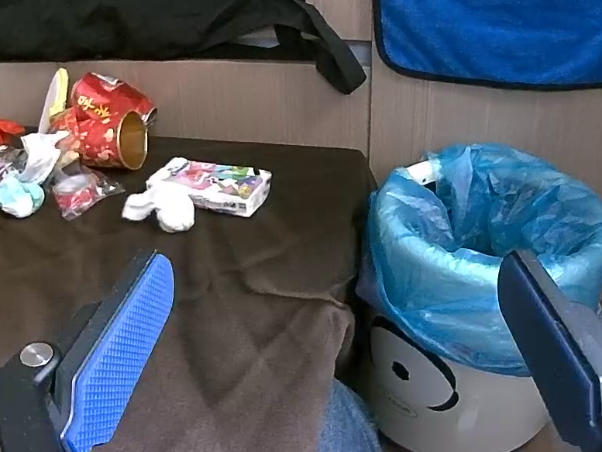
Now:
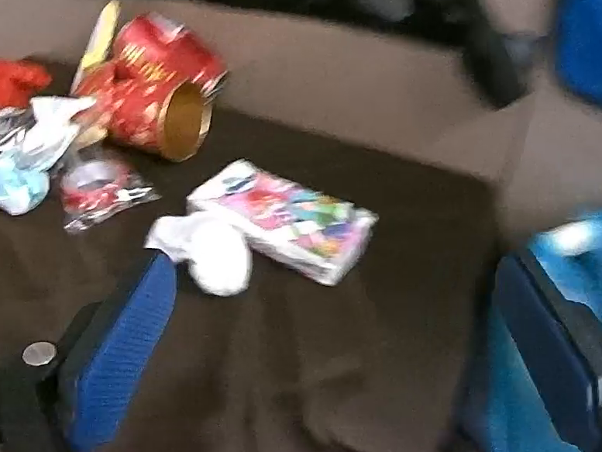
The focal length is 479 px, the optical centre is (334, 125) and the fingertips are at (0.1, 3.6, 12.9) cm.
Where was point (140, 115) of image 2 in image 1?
[101, 138]
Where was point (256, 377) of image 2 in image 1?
[211, 267]
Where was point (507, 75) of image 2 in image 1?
[353, 70]
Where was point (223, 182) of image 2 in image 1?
[167, 170]
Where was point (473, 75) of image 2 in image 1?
[328, 75]
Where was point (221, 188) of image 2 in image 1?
[166, 173]
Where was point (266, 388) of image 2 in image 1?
[219, 269]
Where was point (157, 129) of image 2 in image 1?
[116, 146]
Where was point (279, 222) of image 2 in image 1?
[209, 183]
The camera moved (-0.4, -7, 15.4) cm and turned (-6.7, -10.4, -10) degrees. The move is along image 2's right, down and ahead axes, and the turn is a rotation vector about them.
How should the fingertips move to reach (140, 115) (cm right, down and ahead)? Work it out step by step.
Match in image 1: (101, 138)
Lens distortion: too large to triangulate
Depth ~ 34.5 cm
Right of the camera ~ -14.8 cm
Down from the camera ~ -0.8 cm
Offset = (right, down, depth) - fingertips = (-14.8, -0.8, 34.5) - (0.1, 3.6, 12.9) = (-14.9, -4.4, 21.6) cm
Between the fingers? no
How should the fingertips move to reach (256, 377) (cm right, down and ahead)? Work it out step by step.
Match in image 1: (211, 267)
Lens distortion: too large to triangulate
Depth ~ 21.2 cm
Right of the camera ~ -3.9 cm
Down from the camera ~ 12.5 cm
Offset = (right, down, depth) - fingertips = (-3.9, 12.5, 21.2) - (0.1, 3.6, 12.9) = (-4.0, 8.9, 8.3) cm
Between the fingers? no
